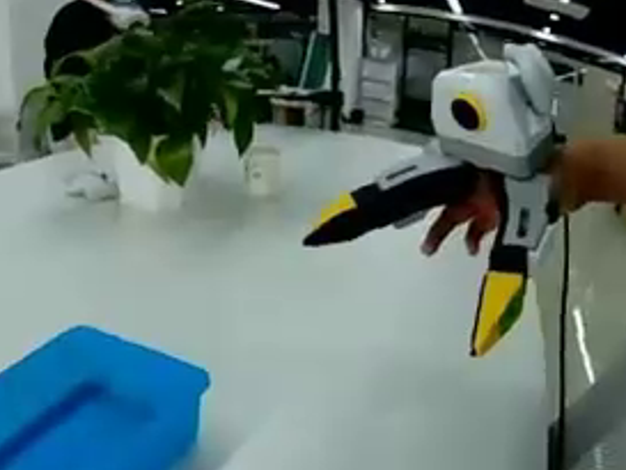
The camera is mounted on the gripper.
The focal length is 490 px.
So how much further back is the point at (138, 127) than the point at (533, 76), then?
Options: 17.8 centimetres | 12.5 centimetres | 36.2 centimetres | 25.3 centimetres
36.2 centimetres
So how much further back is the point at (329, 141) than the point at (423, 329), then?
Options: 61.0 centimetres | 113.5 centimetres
113.5 centimetres
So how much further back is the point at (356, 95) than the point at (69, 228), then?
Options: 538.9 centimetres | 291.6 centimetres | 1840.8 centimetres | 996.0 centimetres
538.9 centimetres
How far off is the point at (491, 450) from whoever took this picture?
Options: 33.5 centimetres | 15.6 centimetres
33.5 centimetres
